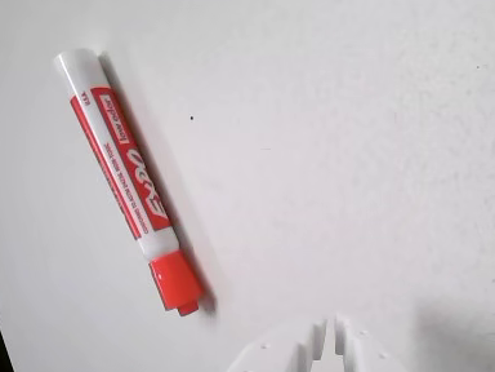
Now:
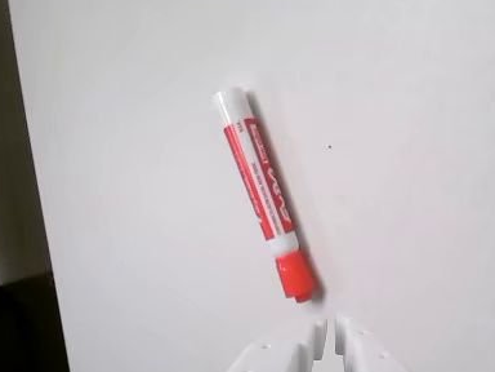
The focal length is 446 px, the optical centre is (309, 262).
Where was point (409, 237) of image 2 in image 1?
[290, 230]
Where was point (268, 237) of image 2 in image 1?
[136, 235]
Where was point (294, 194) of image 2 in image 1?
[166, 180]
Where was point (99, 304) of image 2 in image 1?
[25, 311]
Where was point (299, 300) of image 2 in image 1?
[183, 312]
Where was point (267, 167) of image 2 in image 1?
[127, 148]
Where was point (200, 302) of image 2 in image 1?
[106, 311]
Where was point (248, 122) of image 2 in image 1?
[97, 92]
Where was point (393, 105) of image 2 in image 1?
[247, 53]
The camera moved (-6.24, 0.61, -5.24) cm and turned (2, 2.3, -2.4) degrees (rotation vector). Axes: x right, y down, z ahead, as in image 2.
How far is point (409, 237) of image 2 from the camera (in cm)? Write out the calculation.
In image 1: (290, 230)
Lens distortion: small
Without the rotation = (290, 230) rotated by (-2, -2.3, 2.4) degrees = (273, 244)
Disparity in x = 273 - 409 = -136 px
Pixels from centre = 273 - 309 = -36 px
Depth = (focal length · move right - pixels from centre · move ahead) / disparity = (446 · (-6.24) - (-36) · (-5.24)) / (-136) = (-2783.04 - 188.64) / (-136) = -2971.68 / (-136) = 21.9 cm
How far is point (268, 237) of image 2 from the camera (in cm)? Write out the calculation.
In image 1: (136, 235)
Lens distortion: small
Without the rotation = (136, 235) rotated by (-2, -2.3, 2.4) degrees = (116, 243)
Disparity in x = 116 - 268 = -152 px
Pixels from centre = 116 - 309 = -193 px
Depth = (focal length · move right - pixels from centre · move ahead) / disparity = (446 · (-6.24) - (-193) · (-5.24)) / (-152) = (-2783.04 - 1011.32) / (-152) = -3794.36 / (-152) = 25.0 cm
